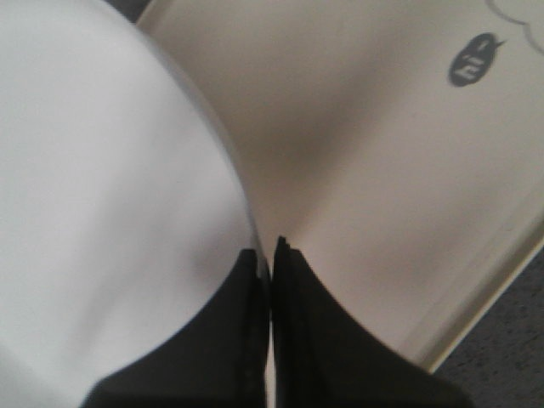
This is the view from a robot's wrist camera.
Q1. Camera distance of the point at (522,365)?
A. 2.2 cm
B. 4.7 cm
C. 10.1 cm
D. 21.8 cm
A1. D.

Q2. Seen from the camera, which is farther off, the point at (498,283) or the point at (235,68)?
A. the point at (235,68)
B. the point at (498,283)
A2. A.

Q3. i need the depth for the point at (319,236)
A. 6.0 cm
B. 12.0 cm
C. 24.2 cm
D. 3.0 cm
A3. C.

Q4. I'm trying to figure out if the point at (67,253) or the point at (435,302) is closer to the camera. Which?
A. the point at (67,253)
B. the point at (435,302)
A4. A.

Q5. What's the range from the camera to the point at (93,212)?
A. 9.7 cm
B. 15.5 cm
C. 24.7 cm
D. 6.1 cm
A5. B.

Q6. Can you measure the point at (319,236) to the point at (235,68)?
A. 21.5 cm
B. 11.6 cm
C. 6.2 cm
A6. B.

